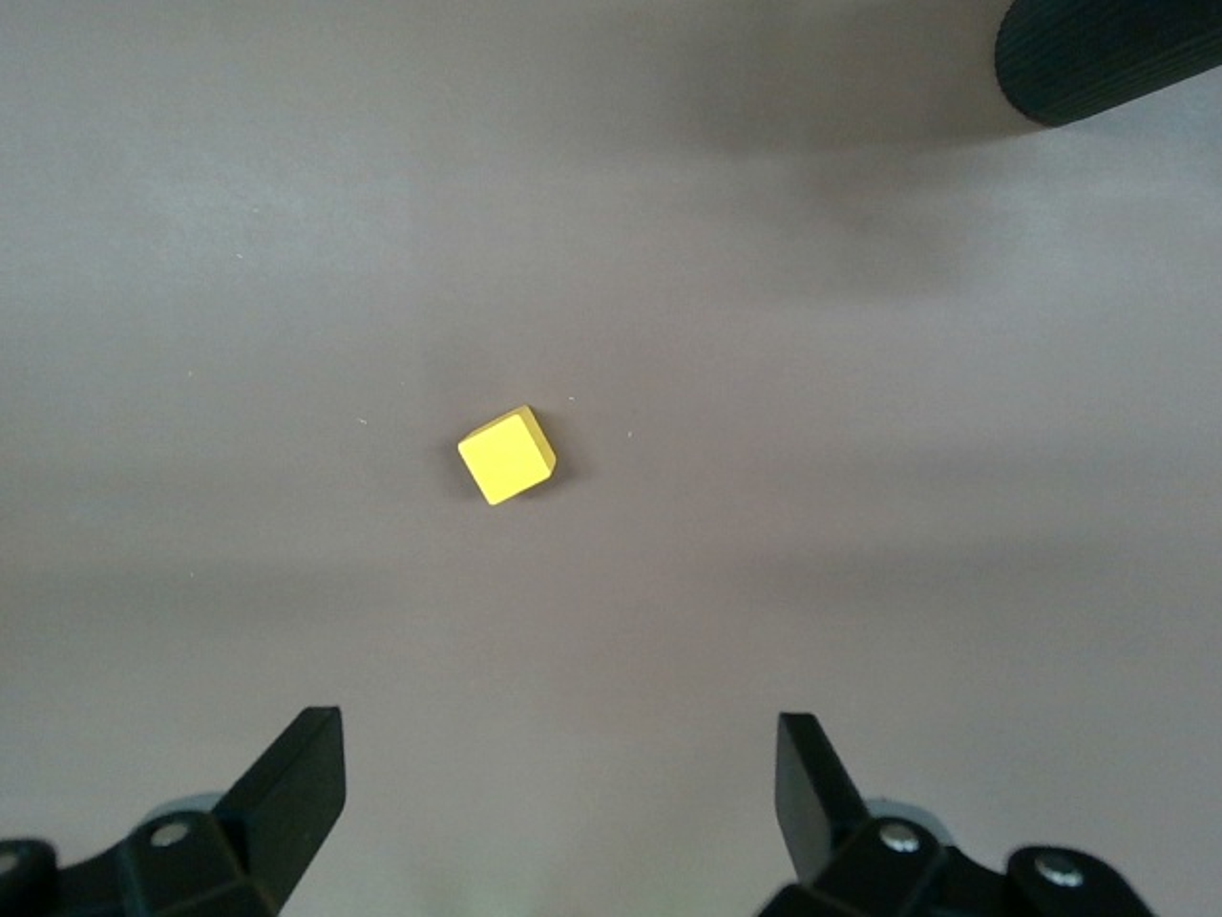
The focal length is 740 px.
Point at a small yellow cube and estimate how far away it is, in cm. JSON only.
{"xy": [506, 453], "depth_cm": 50.4}
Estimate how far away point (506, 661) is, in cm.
59.5
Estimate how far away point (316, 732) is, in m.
0.136
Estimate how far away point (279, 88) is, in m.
0.503
